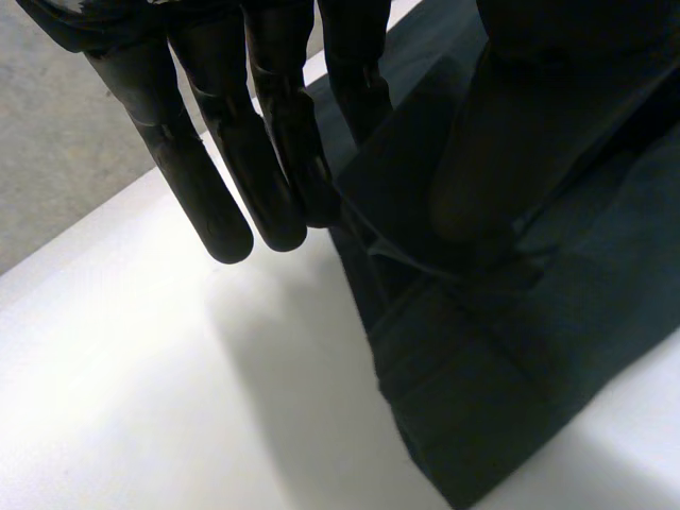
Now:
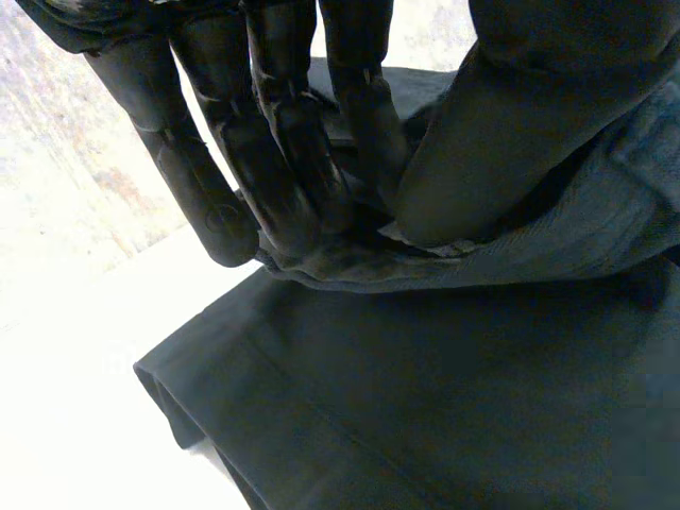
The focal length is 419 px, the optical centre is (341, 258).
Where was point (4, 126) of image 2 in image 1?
out of view
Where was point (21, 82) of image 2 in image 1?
out of view
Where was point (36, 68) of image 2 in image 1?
out of view
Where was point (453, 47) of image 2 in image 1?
out of view
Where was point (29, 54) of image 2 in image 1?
out of view
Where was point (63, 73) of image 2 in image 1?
out of view
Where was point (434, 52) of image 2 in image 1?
out of view
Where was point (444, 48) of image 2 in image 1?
out of view
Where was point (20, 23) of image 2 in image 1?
out of view
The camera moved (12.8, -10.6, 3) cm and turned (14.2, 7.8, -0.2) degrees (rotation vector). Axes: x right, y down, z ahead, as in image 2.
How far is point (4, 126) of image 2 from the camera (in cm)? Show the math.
In image 1: out of view, so can't triangulate
Depth ≈ 49.8 cm
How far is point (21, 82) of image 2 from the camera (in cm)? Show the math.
In image 1: out of view, so can't triangulate
Depth ≈ 50.2 cm
